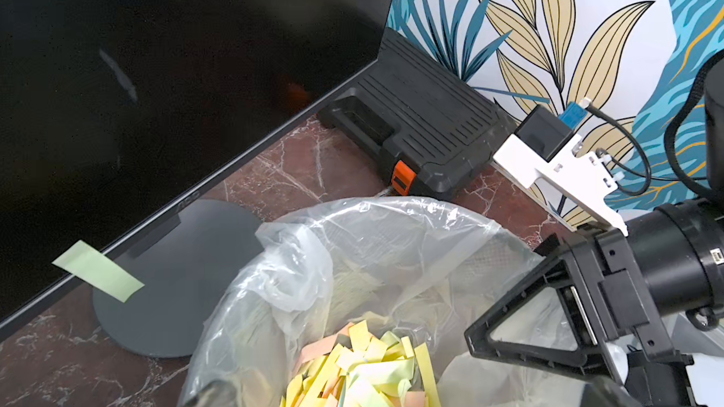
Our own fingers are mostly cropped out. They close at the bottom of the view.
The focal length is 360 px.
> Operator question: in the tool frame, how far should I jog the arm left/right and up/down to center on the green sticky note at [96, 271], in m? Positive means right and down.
-0.233, 0.086
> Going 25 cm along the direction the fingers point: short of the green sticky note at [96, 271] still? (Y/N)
N
